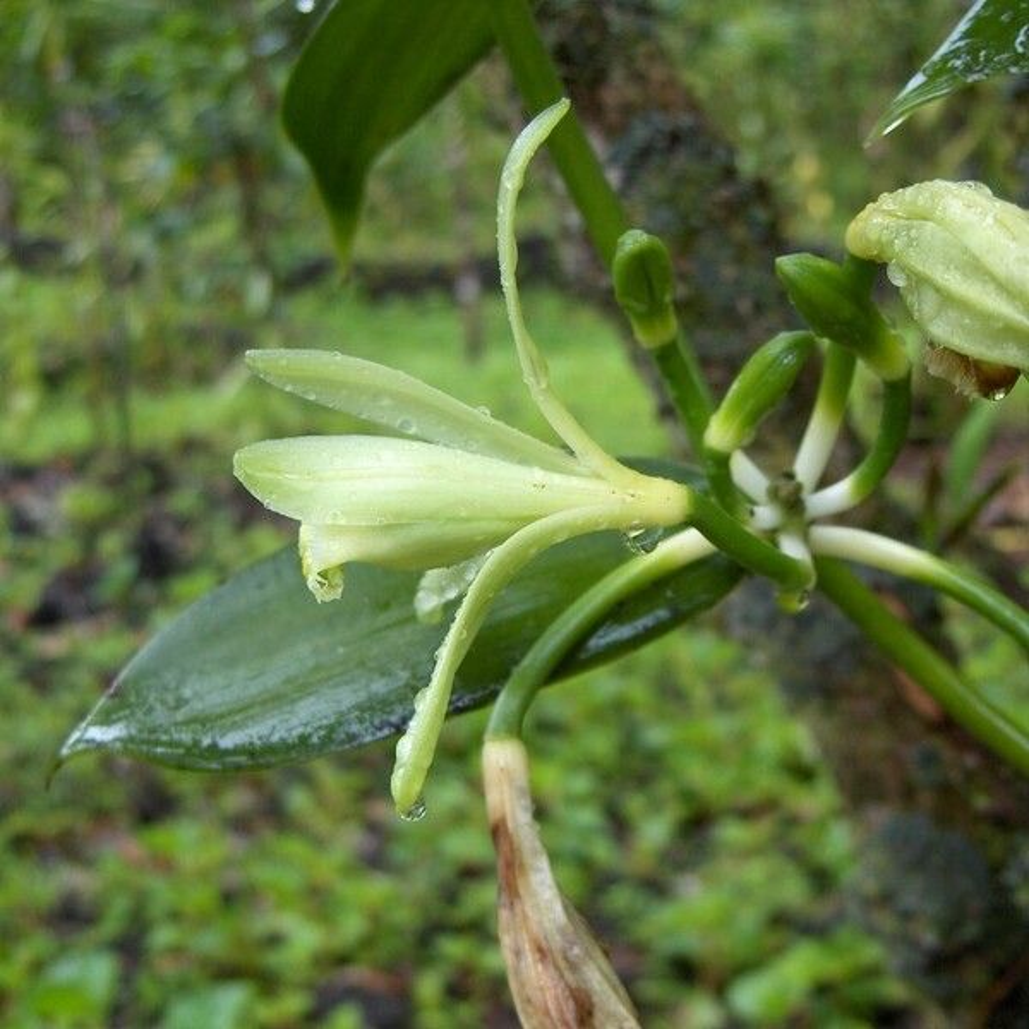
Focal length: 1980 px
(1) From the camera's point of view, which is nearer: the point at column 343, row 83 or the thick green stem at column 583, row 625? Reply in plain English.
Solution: Should be the thick green stem at column 583, row 625.
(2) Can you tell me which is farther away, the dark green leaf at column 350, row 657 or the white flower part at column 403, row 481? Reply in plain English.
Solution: The dark green leaf lies farther out.
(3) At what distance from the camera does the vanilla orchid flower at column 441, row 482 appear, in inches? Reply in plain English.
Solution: The vanilla orchid flower at column 441, row 482 sits about 9.2 in away.
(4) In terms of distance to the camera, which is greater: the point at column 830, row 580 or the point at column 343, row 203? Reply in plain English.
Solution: That would be the point at column 343, row 203.
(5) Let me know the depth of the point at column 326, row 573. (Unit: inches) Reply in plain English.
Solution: About 9.2 in from the camera.
